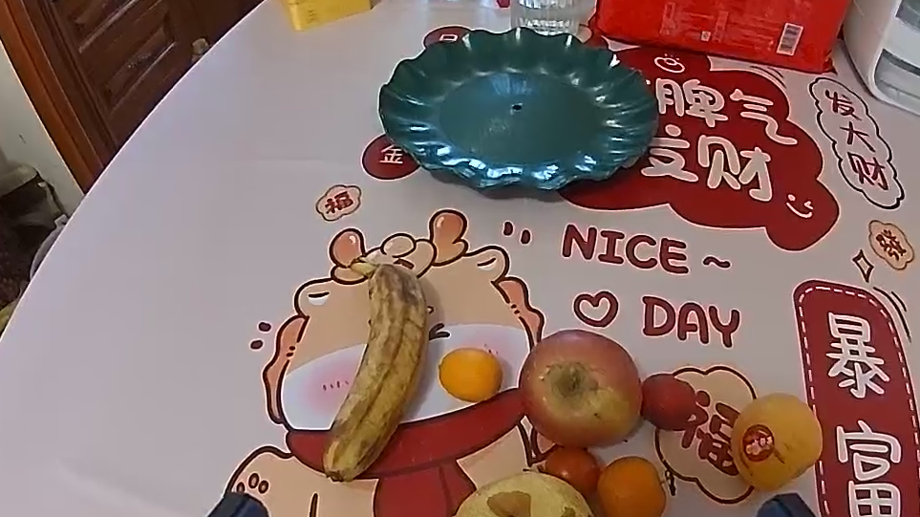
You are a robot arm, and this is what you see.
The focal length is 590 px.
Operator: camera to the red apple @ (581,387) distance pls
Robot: 11.9 inches.
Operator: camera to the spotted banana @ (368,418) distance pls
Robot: 12.3 inches.
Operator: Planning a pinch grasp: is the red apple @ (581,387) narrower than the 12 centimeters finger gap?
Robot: Yes.
